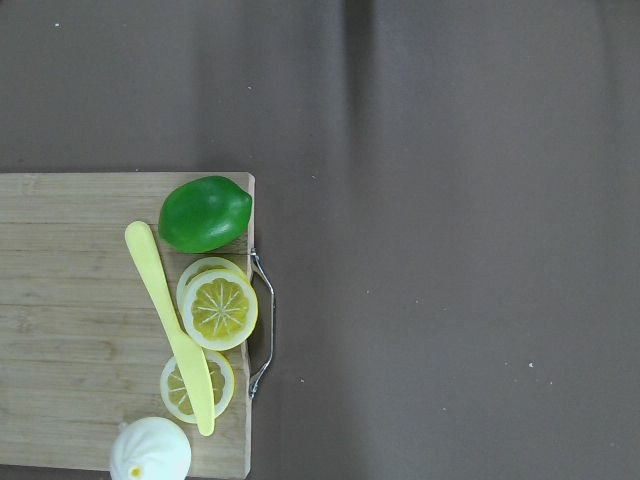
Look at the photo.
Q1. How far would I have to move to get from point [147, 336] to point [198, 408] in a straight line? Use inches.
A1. 2.7 inches

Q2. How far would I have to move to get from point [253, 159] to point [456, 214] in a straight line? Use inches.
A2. 6.7 inches

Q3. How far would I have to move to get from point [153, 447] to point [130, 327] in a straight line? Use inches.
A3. 3.6 inches

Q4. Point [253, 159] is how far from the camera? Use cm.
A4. 38.0 centimeters

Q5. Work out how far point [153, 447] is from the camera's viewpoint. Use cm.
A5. 33.1 centimeters

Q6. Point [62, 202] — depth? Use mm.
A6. 376 millimeters

